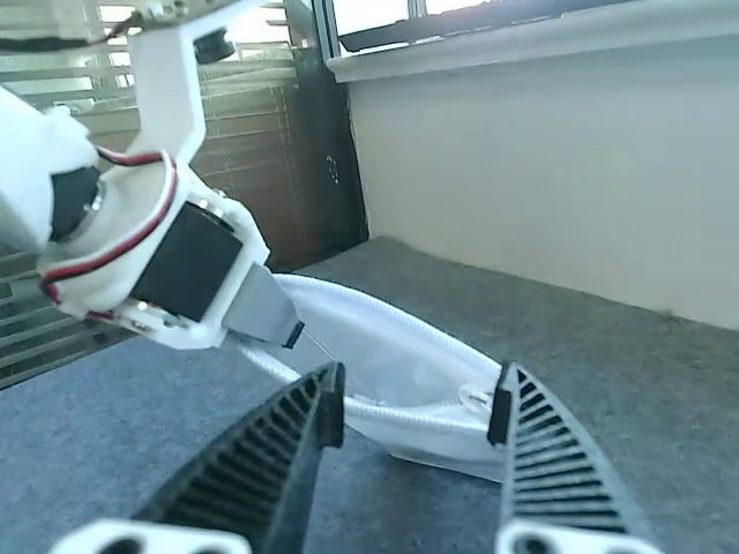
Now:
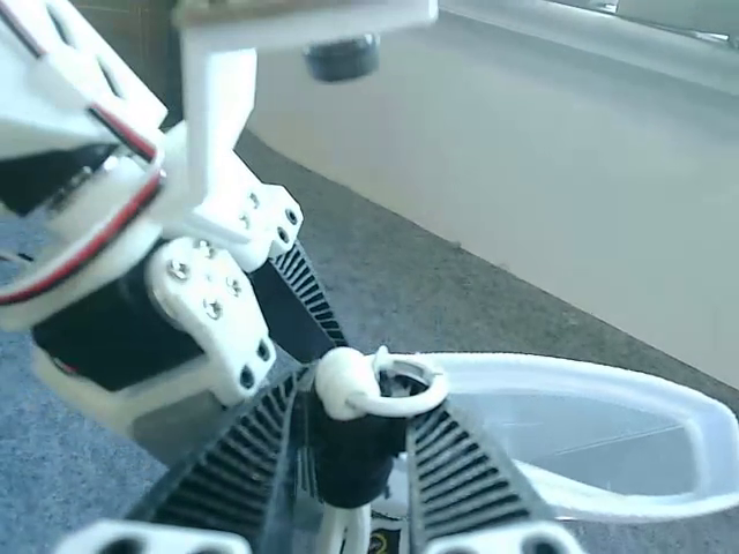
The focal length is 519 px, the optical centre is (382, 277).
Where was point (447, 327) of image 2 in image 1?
[689, 426]
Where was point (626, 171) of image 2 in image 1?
out of view
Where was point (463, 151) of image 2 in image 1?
[645, 199]
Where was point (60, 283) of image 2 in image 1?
moved
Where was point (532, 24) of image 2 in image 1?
[696, 27]
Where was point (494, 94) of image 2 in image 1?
[668, 122]
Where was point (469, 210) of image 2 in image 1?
[672, 267]
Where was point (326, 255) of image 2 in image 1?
[503, 356]
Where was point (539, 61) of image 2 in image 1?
[718, 67]
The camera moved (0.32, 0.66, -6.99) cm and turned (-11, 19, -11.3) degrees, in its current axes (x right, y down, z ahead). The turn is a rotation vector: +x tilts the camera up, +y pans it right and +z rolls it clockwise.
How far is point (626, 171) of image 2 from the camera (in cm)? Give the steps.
Match in image 1: out of view, so can't triangulate
Depth ≈ 48.4 cm
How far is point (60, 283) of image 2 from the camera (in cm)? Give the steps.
Match in image 1: it moved, so can't triangulate
Depth ≈ 9.8 cm
